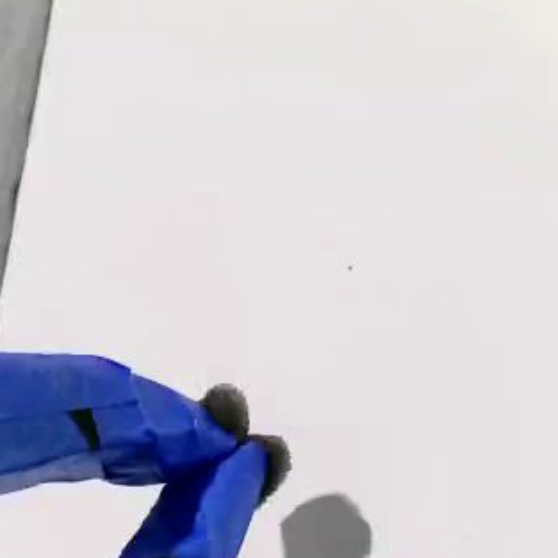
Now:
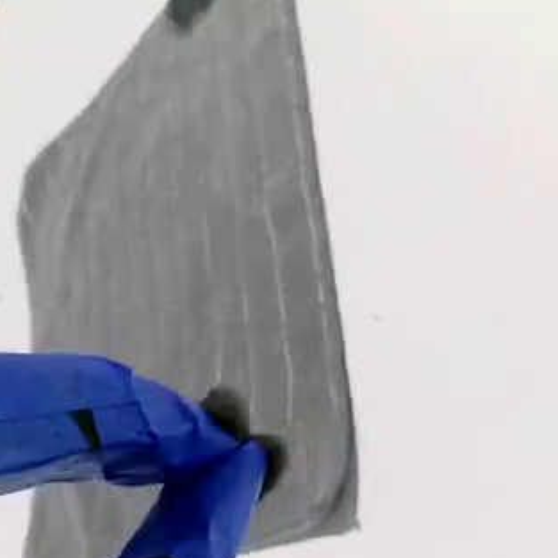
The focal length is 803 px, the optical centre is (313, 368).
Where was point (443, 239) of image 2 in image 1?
[86, 252]
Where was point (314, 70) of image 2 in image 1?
[41, 89]
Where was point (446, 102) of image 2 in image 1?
[121, 125]
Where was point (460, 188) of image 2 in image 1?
[111, 205]
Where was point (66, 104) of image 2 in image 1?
out of view
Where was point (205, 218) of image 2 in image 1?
out of view
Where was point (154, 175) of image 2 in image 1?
out of view
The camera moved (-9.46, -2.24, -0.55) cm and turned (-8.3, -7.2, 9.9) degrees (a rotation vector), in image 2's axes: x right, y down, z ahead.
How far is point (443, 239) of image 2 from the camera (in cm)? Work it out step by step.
Match in image 1: (86, 252)
Lens distortion: small
With the camera's turn undone = (86, 252) rotated by (8.3, 7.2, -9.9) degrees = (160, 168)
Disparity in x = 160 − 443 = -283 px
Pixels from centre = 160 − 313 = -153 px
Depth = (focal length × move right − pixels from centre × move ahead) / disparity = (803 × (-9.46) − (-153) × (-0.55)) / (-283) = (-7596.38 − 84.15) / (-283) = -7680.53 / (-283) = 27.1 cm
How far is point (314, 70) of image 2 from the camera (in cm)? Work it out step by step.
Match in image 1: (41, 89)
Lens distortion: small
With the camera's turn undone = (41, 89) rotated by (8.3, 7.2, -9.9) degrees = (83, 10)
Disparity in x = 83 − 314 = -231 px
Pixels from centre = 83 − 313 = -230 px
Depth = (focal length × move right − pixels from centre × move ahead) / disparity = (803 × (-9.46) − (-230) × (-0.55)) / (-231) = (-7596.38 − 126.5) / (-231) = -7722.88 / (-231) = 33.4 cm
